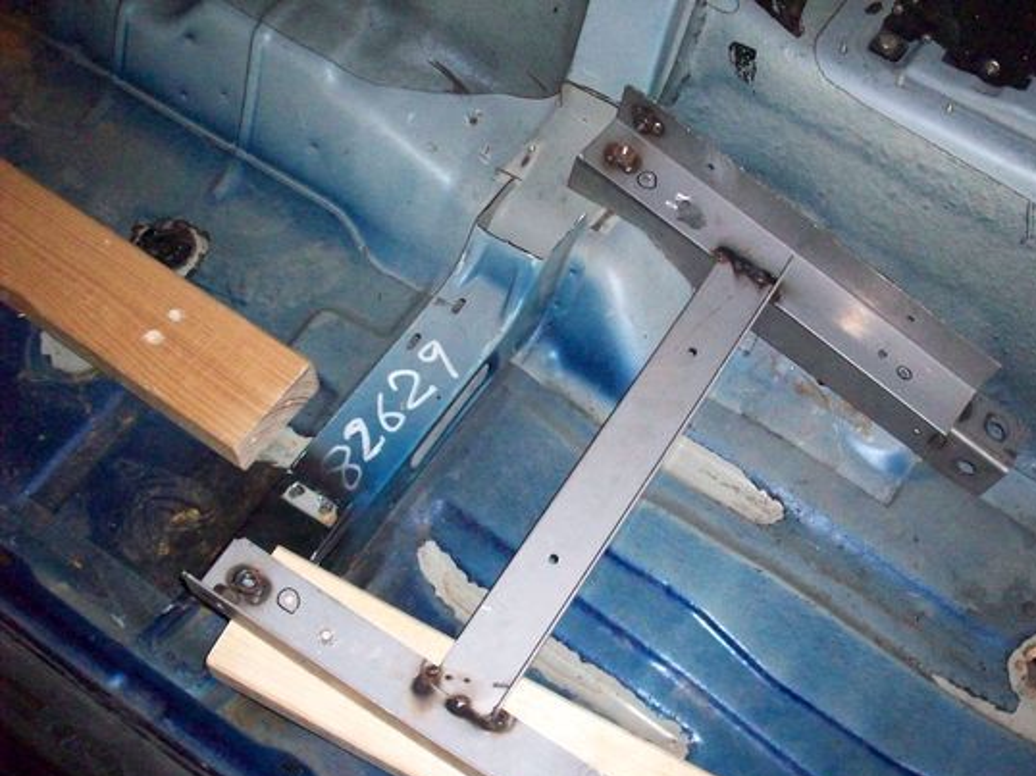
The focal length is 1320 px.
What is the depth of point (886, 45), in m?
1.14
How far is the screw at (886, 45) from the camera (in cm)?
114.5
